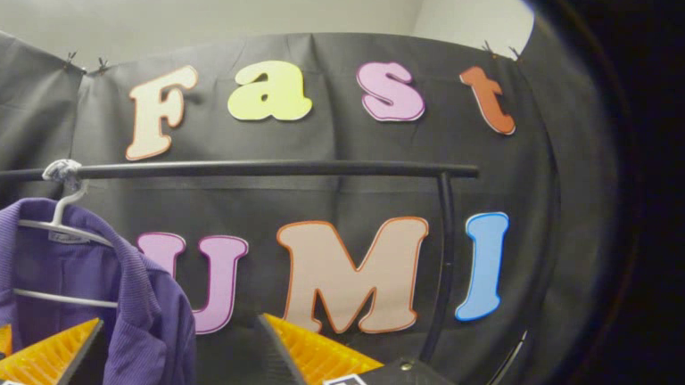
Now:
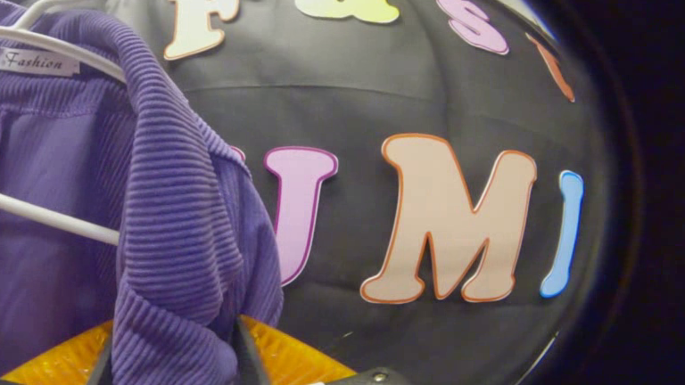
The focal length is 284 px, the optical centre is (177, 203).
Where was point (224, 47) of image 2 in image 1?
[170, 152]
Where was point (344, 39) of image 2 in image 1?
[261, 140]
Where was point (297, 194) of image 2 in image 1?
[221, 268]
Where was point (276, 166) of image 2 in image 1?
[206, 249]
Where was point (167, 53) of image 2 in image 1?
[128, 154]
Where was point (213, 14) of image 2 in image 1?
[163, 119]
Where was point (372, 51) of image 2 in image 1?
[281, 149]
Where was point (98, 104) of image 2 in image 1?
[93, 262]
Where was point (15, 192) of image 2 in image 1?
[64, 296]
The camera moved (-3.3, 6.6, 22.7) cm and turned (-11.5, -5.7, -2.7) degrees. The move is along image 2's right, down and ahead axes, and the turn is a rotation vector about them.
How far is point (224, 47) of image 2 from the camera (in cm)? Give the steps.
Match in image 1: (170, 152)
Lens distortion: too large to triangulate
Depth by eye ≈ 53.3 cm
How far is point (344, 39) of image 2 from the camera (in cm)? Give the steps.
Match in image 1: (261, 140)
Lens distortion: too large to triangulate
Depth by eye ≈ 39.8 cm
